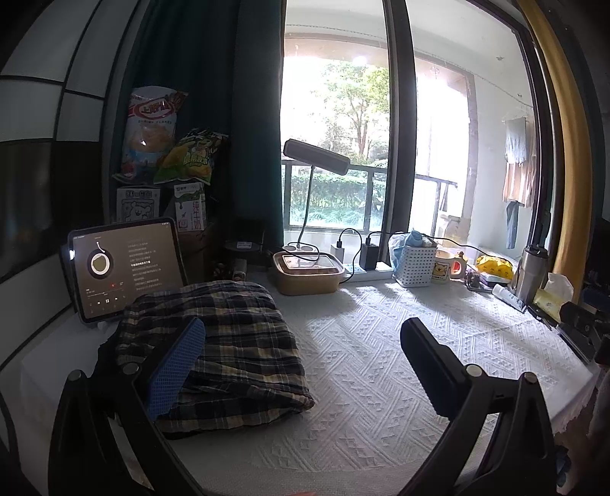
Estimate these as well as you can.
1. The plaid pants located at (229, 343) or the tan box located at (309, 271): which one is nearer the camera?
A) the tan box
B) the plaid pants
B
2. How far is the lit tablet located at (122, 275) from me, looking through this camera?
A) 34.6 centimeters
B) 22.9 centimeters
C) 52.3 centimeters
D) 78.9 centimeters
A
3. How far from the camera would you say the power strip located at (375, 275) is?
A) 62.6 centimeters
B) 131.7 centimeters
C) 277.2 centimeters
A
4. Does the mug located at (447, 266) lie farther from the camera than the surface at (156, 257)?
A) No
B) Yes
B
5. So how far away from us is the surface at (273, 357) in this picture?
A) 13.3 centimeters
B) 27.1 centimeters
B
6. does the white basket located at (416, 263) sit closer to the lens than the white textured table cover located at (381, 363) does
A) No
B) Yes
A
